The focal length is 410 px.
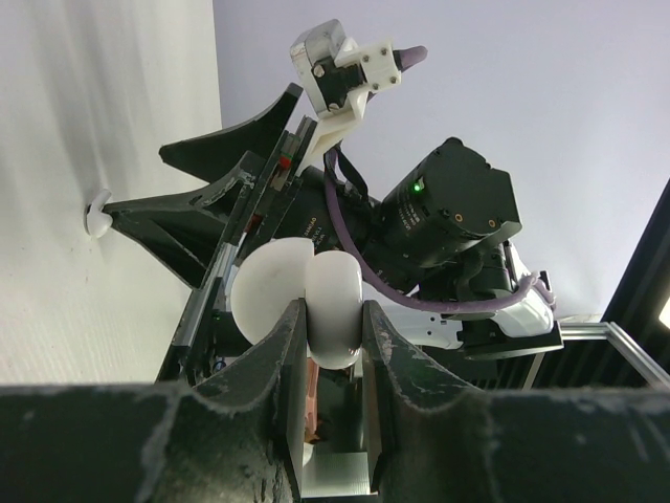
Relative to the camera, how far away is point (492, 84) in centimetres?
72.8

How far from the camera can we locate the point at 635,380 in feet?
7.205

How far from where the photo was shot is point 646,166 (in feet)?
2.732

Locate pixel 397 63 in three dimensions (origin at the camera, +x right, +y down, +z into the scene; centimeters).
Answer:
(2.6, -8.9, 19.3)

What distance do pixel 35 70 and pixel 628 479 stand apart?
10.03 inches

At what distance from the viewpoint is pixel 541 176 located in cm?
82.9

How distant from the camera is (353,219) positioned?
0.267 m

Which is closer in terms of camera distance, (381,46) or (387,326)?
(387,326)

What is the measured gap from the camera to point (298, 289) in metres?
0.152

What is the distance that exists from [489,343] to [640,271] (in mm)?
2431

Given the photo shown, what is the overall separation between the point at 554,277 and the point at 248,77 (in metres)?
0.804

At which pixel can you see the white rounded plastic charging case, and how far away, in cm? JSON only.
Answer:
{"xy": [274, 293], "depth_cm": 14.8}

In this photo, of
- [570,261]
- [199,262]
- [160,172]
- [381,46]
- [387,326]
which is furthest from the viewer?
[570,261]

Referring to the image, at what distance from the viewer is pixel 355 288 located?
0.442ft

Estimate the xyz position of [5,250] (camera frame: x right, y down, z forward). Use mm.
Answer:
(-145, 0, 174)

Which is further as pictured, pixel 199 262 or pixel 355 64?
pixel 199 262

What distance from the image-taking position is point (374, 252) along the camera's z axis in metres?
0.269

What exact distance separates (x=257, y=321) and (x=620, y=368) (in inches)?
108.71
